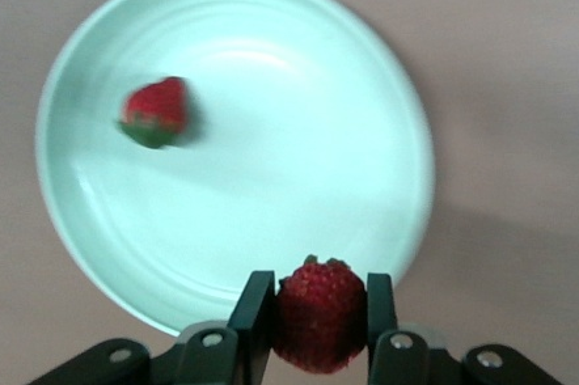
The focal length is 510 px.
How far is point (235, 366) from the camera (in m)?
0.109
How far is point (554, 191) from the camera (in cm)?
26.8
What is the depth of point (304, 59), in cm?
25.6
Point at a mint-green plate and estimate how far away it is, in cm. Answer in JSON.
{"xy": [322, 189], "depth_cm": 27.1}
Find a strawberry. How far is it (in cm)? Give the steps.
Position in the image: (318, 314)
Edge pixels: (317, 374), (325, 263)
Apparent span = √((325 - 317)² + (374 - 263)²) = 111 px
Physical span ≈ 3.0 cm
Distance from the camera = focal length × physical span / apparent span = 510 × 3.0 / 111 = 13.8 cm
